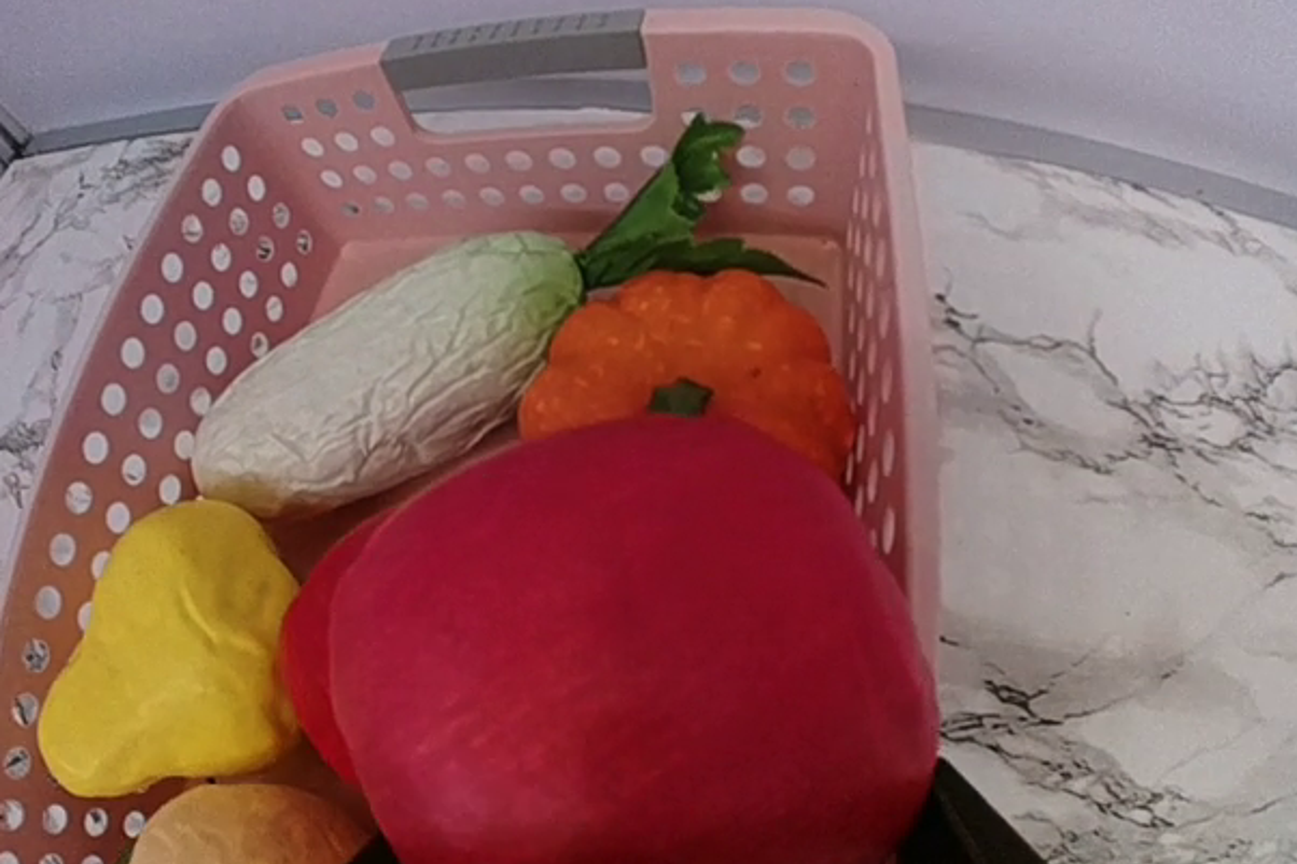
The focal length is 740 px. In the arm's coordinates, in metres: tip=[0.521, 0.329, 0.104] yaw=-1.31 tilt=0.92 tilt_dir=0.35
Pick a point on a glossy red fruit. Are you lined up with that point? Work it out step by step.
Glossy red fruit: at (634, 686)
Spot straight below the gripper: (690, 805)
Offset right in the picture ≈ -0.001 m
Offset up in the picture ≈ 0.013 m
Picture right, in the arm's axes = (cos(yaw), sin(yaw)) = (cos(-1.31), sin(-1.31)) = (0.258, -0.966)
Picture up, in the arm's axes = (-sin(yaw), cos(yaw)) = (0.966, 0.258)
Move = offset right · picture right + offset up · picture up = -0.001 · (0.258, -0.966) + 0.013 · (0.966, 0.258) = (0.012, 0.004) m
New position = tip + move = (0.521, 0.329) + (0.012, 0.004) = (0.533, 0.333) m
Length of the move = √(0.012² + 0.004²) = 0.013 m
Lined up (within 0.02 m)? 0.013 < 0.02, so yes
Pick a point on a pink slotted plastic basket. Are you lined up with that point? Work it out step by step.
Pink slotted plastic basket: at (313, 186)
Spot straight below the gripper: (690, 805)
Offset right in the picture ≈ -0.138 m
Offset up in the picture ≈ 0.189 m
Picture right, in the arm's axes = (cos(yaw), sin(yaw)) = (cos(-1.31), sin(-1.31)) = (0.258, -0.966)
Picture up, in the arm's axes = (-sin(yaw), cos(yaw)) = (0.966, 0.258)
Move = offset right · picture right + offset up · picture up = -0.138 · (0.258, -0.966) + 0.189 · (0.966, 0.258) = (0.147, 0.182) m
New position = tip + move = (0.521, 0.329) + (0.147, 0.182) = (0.668, 0.511) m
Length of the move = √(0.147² + 0.182²) = 0.234 m
Lined up (within 0.02 m)? 0.234 ≥ 0.02, so no
